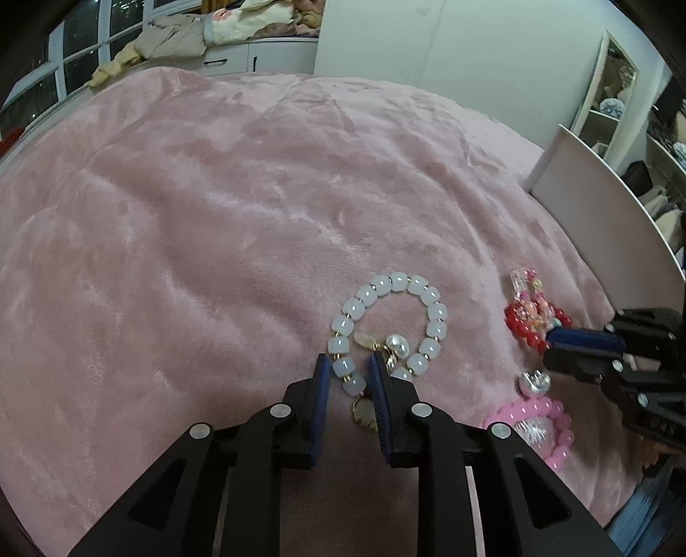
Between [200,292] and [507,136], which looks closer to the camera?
[200,292]

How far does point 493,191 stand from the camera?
0.20 m

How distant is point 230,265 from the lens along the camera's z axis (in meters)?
0.12

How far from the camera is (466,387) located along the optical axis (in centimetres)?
11.7

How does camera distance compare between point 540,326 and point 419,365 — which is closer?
point 419,365

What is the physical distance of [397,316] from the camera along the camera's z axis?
129 millimetres

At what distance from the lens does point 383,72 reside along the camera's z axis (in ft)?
2.24

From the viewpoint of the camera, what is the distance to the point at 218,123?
0.19 meters

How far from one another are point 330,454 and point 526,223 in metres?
0.24

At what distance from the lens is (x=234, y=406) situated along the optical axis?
3.68 inches

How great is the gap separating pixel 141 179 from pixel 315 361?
0.17 metres

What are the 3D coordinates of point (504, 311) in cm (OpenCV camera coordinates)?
(10.1, 1.0, 14.5)

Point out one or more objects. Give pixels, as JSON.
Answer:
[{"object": "white bead bracelet", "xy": [425, 300]}]

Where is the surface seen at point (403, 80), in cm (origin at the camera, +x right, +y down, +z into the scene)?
(21.2, -78.5, 70.5)

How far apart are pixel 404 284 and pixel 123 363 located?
14.9 cm

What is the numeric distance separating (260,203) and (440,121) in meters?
0.27

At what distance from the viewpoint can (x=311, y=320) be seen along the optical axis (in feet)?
0.39

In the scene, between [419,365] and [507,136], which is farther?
[507,136]
